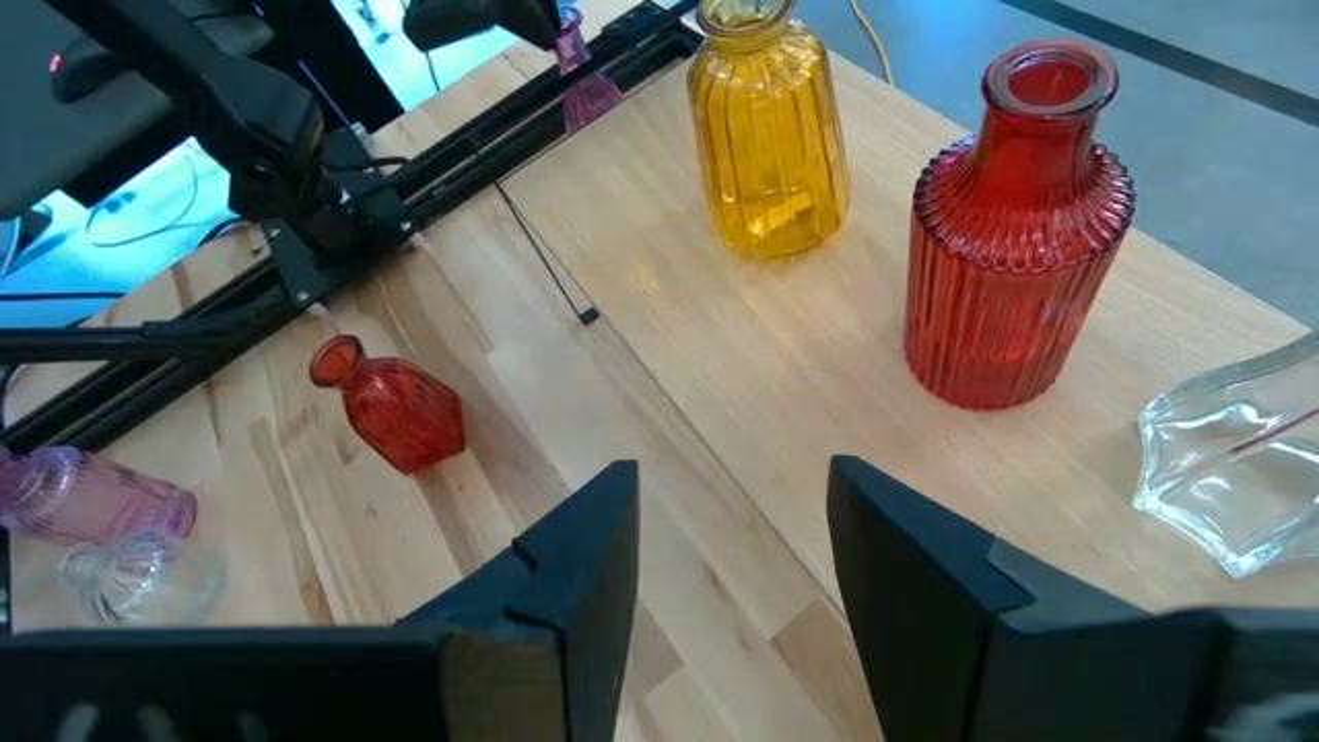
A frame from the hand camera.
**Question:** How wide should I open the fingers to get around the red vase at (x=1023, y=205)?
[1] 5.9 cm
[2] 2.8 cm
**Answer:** [1]

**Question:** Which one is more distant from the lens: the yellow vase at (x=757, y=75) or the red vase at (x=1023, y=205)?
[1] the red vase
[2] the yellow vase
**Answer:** [2]

